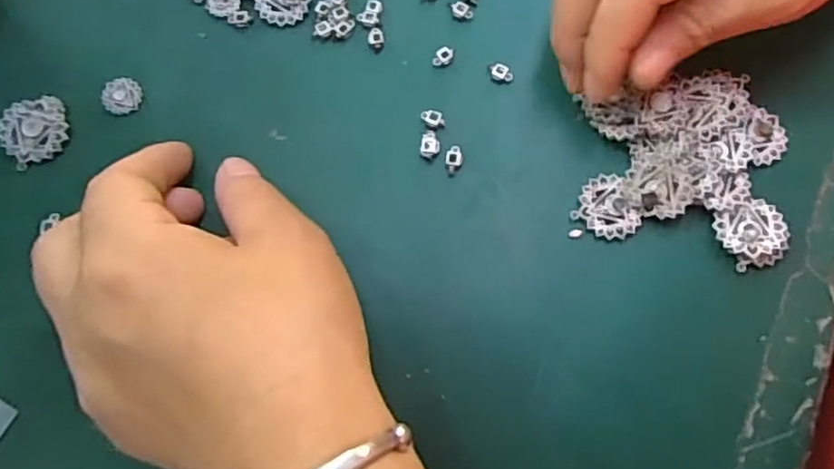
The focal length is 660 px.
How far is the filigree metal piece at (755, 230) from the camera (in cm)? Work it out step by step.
Edges: (720, 244), (787, 224)
Real size ≈ 2.5 cm
Apparent size = √((787 - 720)² + (244 - 224)²) = 70 px
Depth = focal length · real size / apparent size = 660 · 2.5 / 70 = 23.6 cm
